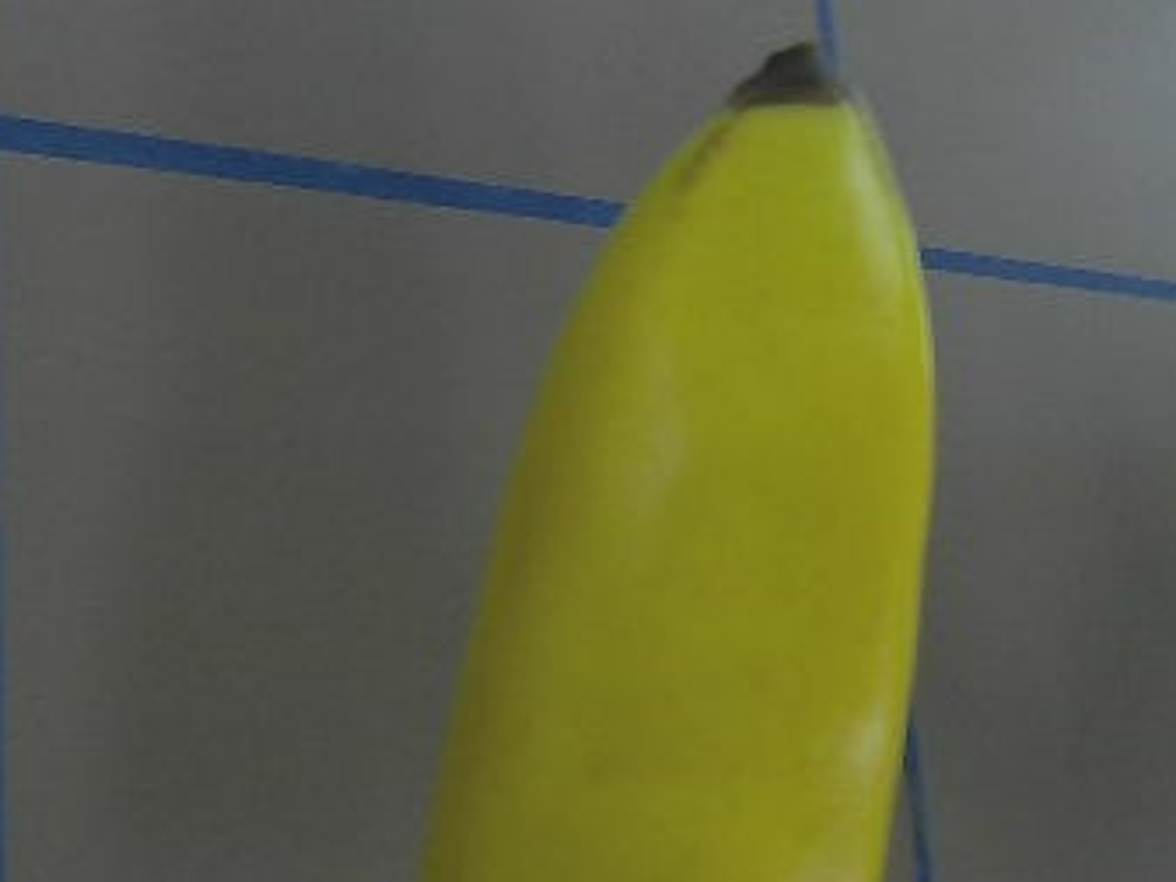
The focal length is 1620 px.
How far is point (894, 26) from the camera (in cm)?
74.9
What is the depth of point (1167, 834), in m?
0.781
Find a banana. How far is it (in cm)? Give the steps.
Position in the image: (673, 740)
Endpoints: (492, 553), (918, 615)
Size in pixels = √((918 − 492)² + (615 − 553)²) = 430 px
True size ≈ 4.0 cm
Depth = focal length × true size / size in pixels = 1620 × 4.0 / 430 = 15.1 cm
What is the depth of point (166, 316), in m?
0.472
